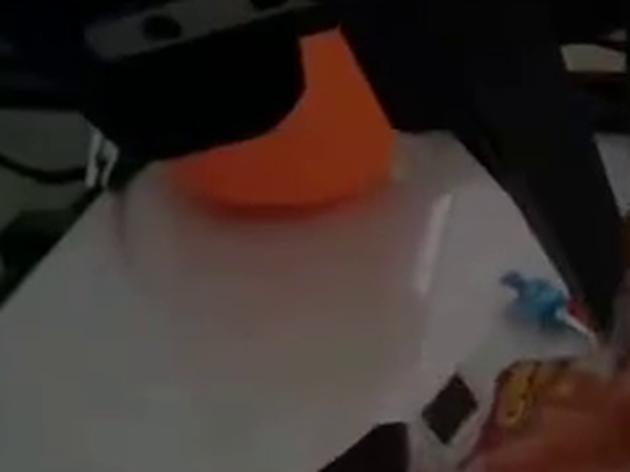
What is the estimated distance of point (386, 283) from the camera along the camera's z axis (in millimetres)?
453

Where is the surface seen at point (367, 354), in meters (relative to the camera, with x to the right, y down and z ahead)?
(0.026, 0.056, 0.406)

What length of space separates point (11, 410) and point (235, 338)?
0.332 feet

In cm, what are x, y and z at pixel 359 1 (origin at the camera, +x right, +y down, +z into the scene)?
(0.7, -3.5, 13.3)

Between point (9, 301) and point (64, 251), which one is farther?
point (64, 251)

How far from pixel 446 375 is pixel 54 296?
0.695 feet

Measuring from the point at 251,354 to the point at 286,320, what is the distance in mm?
29

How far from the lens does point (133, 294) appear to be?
46.8 cm

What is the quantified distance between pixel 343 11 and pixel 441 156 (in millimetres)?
444

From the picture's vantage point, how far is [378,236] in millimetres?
495

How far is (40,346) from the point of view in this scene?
437mm

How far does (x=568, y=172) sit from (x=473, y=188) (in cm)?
43.0

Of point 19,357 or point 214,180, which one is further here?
point 214,180

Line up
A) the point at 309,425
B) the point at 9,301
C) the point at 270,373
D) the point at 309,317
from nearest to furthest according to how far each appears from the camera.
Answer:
the point at 309,425 → the point at 270,373 → the point at 309,317 → the point at 9,301

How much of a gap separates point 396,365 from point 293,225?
5.52 inches

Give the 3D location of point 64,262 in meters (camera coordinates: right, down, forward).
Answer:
(-0.133, 0.016, 0.498)

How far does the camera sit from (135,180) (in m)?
0.575

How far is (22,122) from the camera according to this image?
2.390ft

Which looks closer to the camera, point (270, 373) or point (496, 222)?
point (270, 373)

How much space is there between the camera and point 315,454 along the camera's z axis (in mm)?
354

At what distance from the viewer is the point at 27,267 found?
50.7 centimetres

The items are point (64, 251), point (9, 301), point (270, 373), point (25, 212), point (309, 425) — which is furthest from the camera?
point (25, 212)

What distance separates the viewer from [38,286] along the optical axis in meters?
0.482
